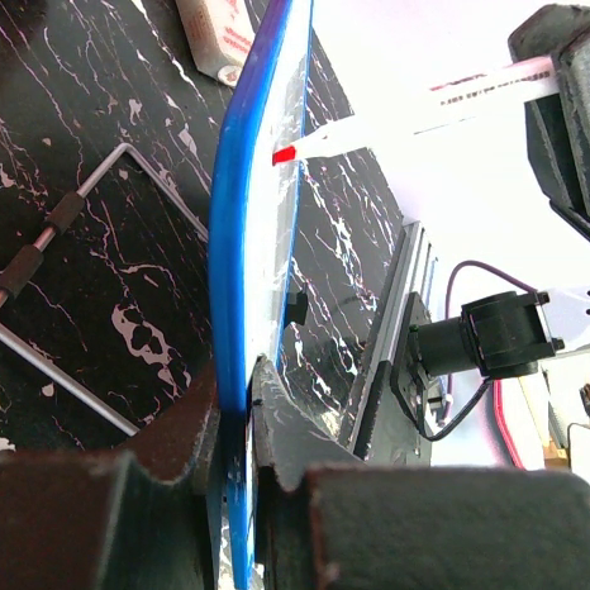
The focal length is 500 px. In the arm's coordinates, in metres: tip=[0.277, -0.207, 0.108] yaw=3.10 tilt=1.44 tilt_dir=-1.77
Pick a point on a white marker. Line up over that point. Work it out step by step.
White marker: at (524, 81)
Where the gripper would land: (51, 426)
Offset right in the picture ≈ 0.003 m
Offset up in the picture ≈ 0.057 m
Picture right, in the arm's axes = (cos(yaw), sin(yaw)) = (cos(3.10), sin(3.10)) = (-0.999, 0.042)
Picture up, in the arm's axes = (-sin(yaw), cos(yaw)) = (-0.042, -0.999)
Move = offset right × picture right + offset up × picture up = 0.003 × (-0.999, 0.042) + 0.057 × (-0.042, -0.999) = (-0.005, -0.057) m
Target = tip + move = (0.277, -0.207) + (-0.005, -0.057) = (0.272, -0.264) m
Distance to move = √((-0.005)² + (-0.057)²) = 0.057 m
Lined up before moving (within 0.02 m)? 0.057 ≥ 0.02, so no
